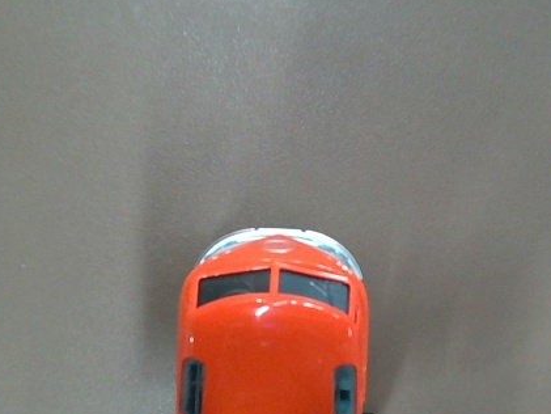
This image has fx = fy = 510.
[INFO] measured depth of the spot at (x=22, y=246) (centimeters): 16.3
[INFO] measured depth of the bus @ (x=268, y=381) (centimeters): 11.4
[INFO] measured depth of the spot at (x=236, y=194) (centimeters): 16.1
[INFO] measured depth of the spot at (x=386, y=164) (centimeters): 16.0
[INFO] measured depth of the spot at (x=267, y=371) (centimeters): 11.4
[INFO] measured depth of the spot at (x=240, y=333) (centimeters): 11.5
